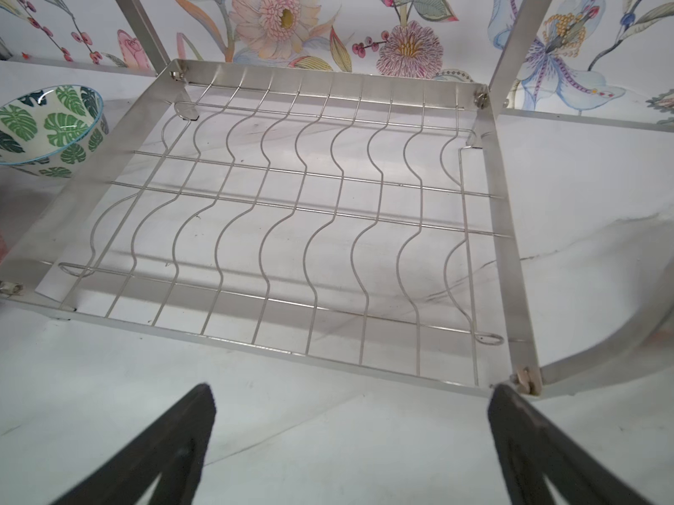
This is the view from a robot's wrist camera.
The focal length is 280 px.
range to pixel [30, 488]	20.7cm
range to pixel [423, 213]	28.0cm
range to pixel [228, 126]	37.1cm
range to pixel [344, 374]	22.8cm
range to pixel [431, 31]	36.3cm
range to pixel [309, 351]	23.7cm
